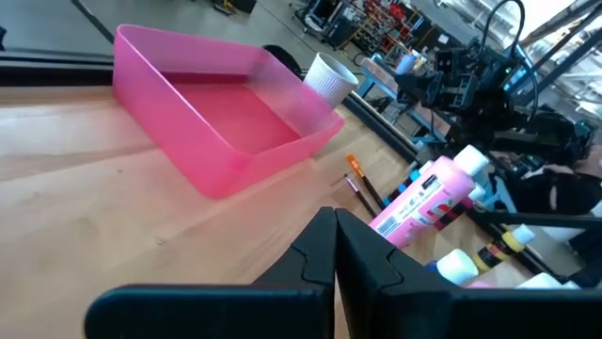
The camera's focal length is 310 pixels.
Teleop here, how wide is the white cap at <471, 160> so I can set the jaws?
Answer:
28 millimetres
What is the direct line distance between the white cap at <471, 160> and the pink bottle at <444, 185>?
Answer:
38 millimetres
